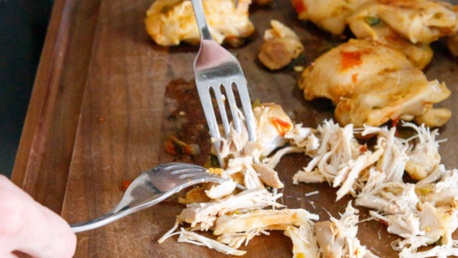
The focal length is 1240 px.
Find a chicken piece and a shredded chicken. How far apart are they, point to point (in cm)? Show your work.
Chicken piece: pixel (372, 84), depth ≈ 66.4 cm
Shredded chicken: pixel (355, 175), depth ≈ 61.8 cm
Gap in the image plane ≈ 5.0 cm
Depth gap = 66.4 - 61.8 = 4.6 cm
Straight-line distance = sqrt(gap in the image plane^2 + depth gap^2) = sqrt(5.0^2 + 4.6^2) = 6.8 cm
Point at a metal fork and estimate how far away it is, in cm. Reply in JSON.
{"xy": [218, 81], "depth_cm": 64.7}
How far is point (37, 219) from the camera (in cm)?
50.8
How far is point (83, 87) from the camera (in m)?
0.68
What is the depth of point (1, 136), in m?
0.66
